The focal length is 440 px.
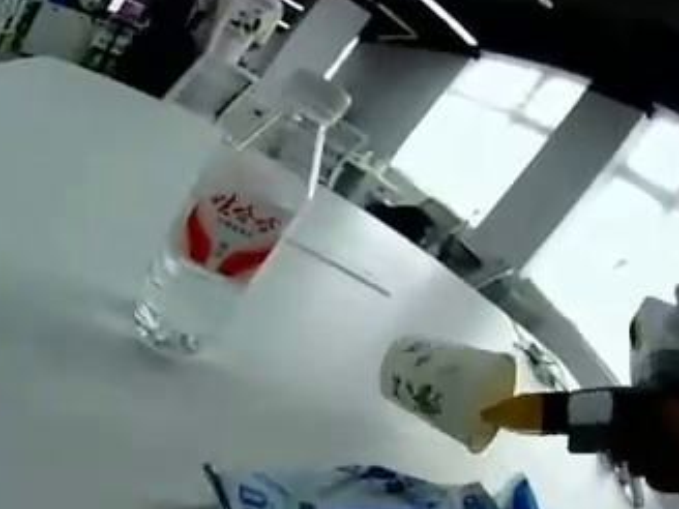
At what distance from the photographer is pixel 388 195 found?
3.642 metres

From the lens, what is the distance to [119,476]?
5.79 inches

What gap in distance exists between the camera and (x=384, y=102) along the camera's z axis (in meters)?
5.180

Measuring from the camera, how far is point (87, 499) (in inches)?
5.06

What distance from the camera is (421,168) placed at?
425.0 cm

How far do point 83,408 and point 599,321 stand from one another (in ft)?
9.200

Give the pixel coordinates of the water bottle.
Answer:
[228, 226]

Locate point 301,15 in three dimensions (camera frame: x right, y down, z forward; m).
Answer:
(-0.356, -3.106, 5.020)

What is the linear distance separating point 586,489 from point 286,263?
625 mm

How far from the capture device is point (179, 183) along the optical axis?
0.512 meters

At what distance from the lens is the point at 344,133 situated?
11.153 feet

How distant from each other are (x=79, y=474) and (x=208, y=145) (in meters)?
0.729

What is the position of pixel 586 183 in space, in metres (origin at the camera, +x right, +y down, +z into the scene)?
(1.749, -0.602, 2.750)

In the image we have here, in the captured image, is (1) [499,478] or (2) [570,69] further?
(2) [570,69]

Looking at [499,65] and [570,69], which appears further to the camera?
[499,65]

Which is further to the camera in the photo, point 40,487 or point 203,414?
point 203,414

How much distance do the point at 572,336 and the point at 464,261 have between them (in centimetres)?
86.9

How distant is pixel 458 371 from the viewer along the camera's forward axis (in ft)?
0.871
